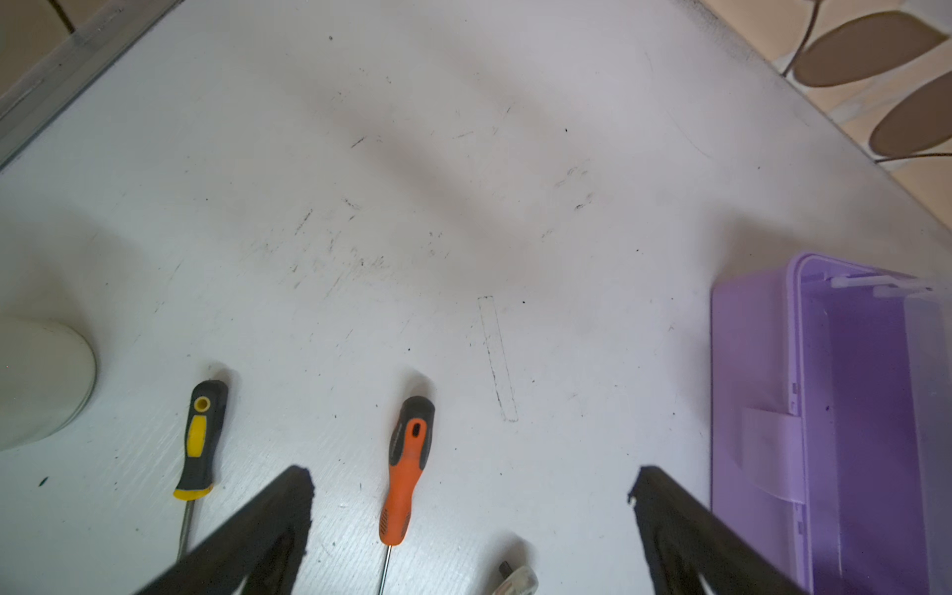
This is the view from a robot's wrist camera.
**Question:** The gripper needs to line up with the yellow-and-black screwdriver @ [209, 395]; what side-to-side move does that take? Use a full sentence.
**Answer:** To be in line with the yellow-and-black screwdriver @ [209, 395], the fingertips should slide 6.0 in left.

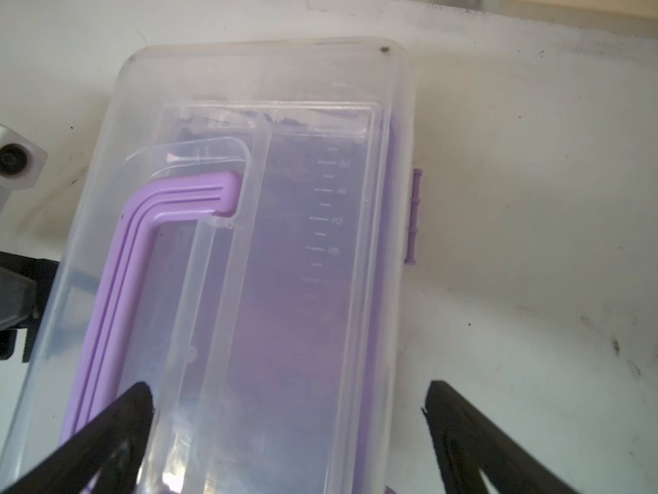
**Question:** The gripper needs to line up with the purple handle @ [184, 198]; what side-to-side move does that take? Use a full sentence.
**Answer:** To be in line with the purple handle @ [184, 198], the fingertips should slide 1.6 in left.

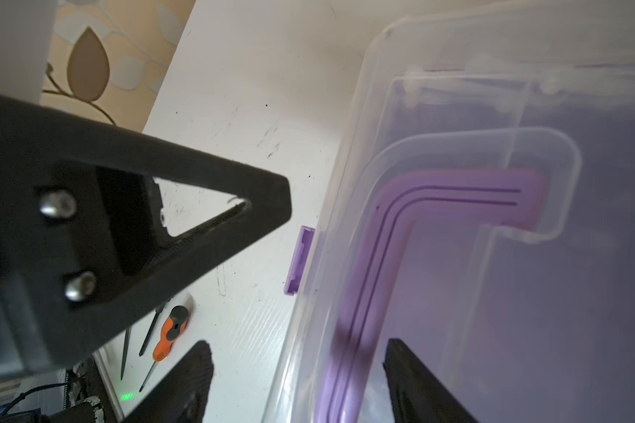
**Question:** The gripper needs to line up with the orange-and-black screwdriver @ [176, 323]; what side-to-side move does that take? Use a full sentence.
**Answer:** To be in line with the orange-and-black screwdriver @ [176, 323], the fingertips should slide 6.1 in left.

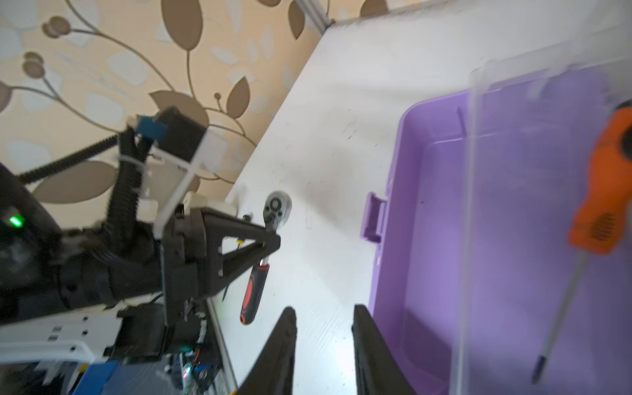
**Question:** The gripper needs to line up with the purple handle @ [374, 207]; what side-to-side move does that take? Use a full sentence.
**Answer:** To be in line with the purple handle @ [374, 207], the fingertips should slide 2.2 in right.

